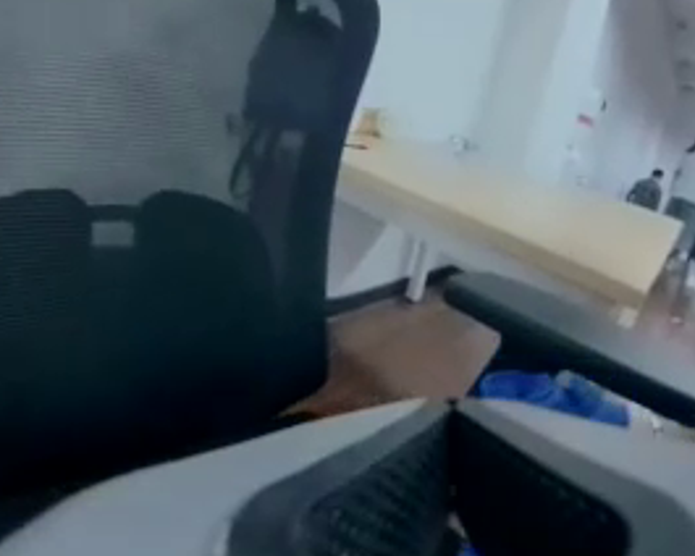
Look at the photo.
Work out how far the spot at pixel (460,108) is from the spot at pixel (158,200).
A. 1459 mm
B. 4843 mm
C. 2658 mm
A. 1459 mm
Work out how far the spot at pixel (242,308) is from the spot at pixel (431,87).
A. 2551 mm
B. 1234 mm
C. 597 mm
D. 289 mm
B. 1234 mm
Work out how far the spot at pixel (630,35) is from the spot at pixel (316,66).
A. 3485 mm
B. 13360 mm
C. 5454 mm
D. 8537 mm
A. 3485 mm
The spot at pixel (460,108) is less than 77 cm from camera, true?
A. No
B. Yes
A. No
